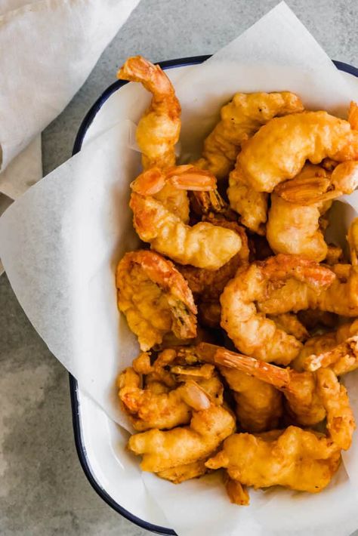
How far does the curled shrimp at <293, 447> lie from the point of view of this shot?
Roughly 22.3 inches from the viewpoint.
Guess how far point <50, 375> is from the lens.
It's roughly 26.4 inches from the lens.
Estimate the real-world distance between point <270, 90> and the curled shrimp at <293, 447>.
Close to 7.8 inches.
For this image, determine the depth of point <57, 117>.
Its depth is about 26.0 inches.
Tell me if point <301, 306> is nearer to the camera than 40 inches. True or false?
true
